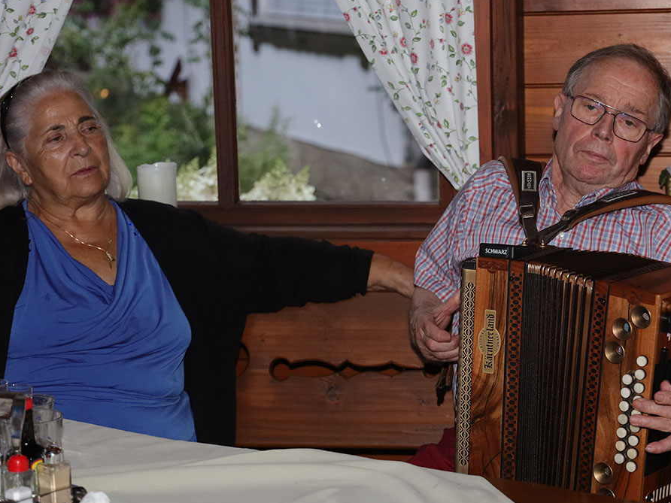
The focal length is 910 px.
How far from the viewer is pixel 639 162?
195cm

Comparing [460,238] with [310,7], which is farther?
[310,7]

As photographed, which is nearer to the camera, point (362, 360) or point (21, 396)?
point (21, 396)

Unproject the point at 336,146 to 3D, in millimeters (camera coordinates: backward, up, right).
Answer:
(-2814, 327, 4)

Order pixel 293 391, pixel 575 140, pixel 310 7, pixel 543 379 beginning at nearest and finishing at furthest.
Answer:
1. pixel 543 379
2. pixel 575 140
3. pixel 293 391
4. pixel 310 7

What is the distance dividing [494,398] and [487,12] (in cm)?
122

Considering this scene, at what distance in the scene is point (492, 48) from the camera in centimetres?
246

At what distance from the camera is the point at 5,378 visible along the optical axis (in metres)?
2.02

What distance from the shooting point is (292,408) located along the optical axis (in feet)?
7.42

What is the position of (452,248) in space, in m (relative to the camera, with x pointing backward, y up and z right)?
(-2.06, 0.01, 0.27)

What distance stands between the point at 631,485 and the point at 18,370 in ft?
4.26

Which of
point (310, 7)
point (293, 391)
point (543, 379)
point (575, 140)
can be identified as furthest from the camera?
point (310, 7)

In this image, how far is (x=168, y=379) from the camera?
6.72 feet

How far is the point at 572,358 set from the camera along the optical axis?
1555 mm

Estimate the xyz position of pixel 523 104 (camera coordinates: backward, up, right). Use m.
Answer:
(-2.54, 0.41, 0.53)

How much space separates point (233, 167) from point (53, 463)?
67.9 inches

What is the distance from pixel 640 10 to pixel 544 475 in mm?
1414

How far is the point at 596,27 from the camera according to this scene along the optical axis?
2.47 metres

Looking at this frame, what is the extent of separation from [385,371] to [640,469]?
2.95 ft

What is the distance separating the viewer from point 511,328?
162 centimetres

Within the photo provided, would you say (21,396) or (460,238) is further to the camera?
(460,238)

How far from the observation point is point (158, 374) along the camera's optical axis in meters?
2.04

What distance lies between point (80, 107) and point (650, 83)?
1.28 m
